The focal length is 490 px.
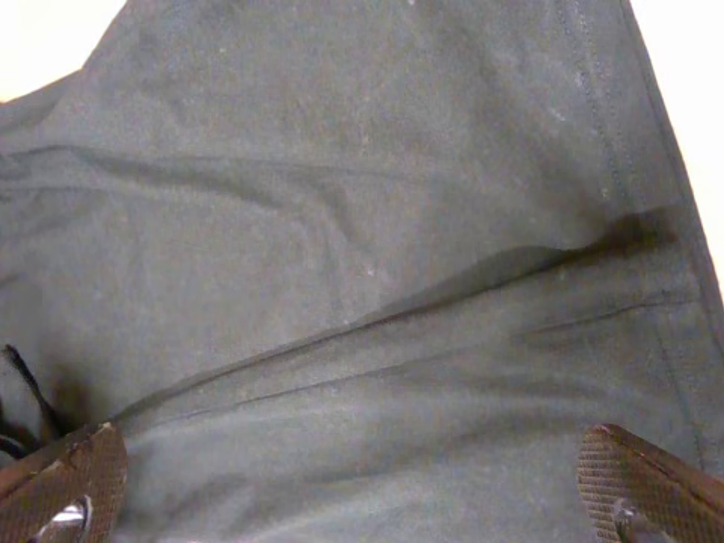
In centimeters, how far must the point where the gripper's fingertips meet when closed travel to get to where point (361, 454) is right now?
18.8

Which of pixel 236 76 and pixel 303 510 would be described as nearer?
pixel 236 76

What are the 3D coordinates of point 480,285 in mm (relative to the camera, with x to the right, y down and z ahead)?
(54, 7, 225)

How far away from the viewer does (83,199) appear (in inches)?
11.88

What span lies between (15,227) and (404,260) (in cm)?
28.0

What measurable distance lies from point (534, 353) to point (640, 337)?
0.043m

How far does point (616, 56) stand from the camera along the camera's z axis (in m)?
0.184

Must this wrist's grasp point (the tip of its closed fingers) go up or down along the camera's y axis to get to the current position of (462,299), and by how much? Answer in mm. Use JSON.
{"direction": "up", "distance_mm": 21}

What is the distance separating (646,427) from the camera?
0.696 feet

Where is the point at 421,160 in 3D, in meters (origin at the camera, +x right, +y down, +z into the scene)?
(0.027, -0.050, 0.220)

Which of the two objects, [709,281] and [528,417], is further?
[528,417]

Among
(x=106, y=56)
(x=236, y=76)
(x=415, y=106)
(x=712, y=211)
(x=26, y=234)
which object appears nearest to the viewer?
(x=712, y=211)

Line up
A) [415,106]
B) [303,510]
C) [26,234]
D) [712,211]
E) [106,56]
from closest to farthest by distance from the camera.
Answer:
[712,211], [415,106], [106,56], [303,510], [26,234]

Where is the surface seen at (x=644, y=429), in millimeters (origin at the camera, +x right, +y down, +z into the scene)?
(122, 68, 212)

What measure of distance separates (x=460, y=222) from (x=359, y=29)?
97 mm

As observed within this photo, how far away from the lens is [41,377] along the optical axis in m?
0.362

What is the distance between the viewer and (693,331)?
197 millimetres

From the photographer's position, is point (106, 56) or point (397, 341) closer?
point (397, 341)

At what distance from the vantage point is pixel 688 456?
0.209 metres

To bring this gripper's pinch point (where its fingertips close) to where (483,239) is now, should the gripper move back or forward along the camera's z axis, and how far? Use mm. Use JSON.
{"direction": "forward", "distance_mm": 124}

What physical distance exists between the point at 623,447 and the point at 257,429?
0.245 m

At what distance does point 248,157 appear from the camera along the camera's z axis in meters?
0.252

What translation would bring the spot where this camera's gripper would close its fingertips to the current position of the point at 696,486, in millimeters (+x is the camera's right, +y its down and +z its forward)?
(48, -5, -27)

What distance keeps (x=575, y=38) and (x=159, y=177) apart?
0.720ft

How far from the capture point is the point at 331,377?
0.266 metres

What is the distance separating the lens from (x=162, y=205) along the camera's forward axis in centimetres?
28.0

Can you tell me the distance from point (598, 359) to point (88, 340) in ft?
1.031
